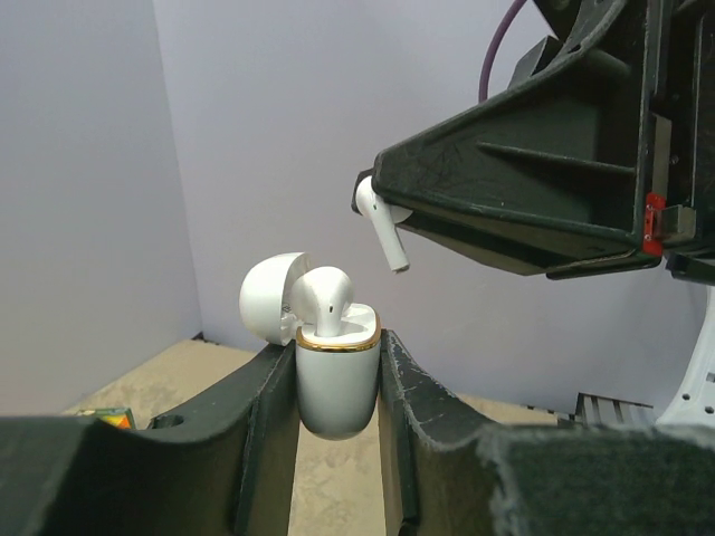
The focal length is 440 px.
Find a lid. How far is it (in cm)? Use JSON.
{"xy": [266, 315], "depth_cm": 10.7}
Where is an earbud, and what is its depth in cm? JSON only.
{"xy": [383, 214], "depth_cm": 12.5}
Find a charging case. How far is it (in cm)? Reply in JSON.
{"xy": [336, 367], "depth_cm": 10.6}
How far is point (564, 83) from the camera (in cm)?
13.8
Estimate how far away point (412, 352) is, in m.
0.754
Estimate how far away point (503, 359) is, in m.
0.695
